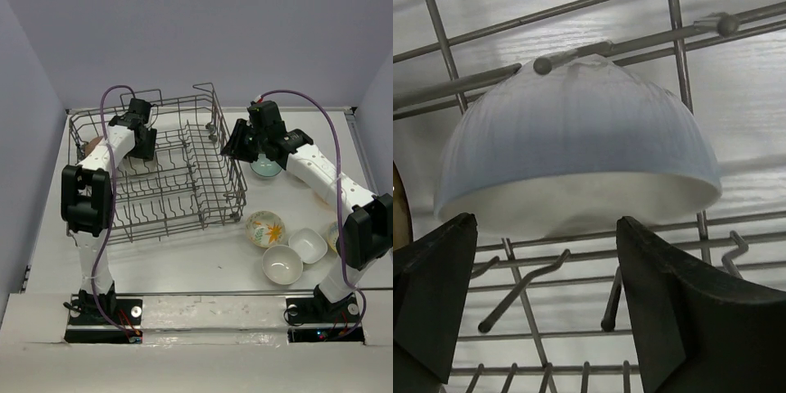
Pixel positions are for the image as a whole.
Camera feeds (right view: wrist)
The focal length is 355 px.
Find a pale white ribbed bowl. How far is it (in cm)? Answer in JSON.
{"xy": [575, 140], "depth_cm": 10.1}
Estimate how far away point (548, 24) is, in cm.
19.0
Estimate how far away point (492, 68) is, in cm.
20.5
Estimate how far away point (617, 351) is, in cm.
24.6
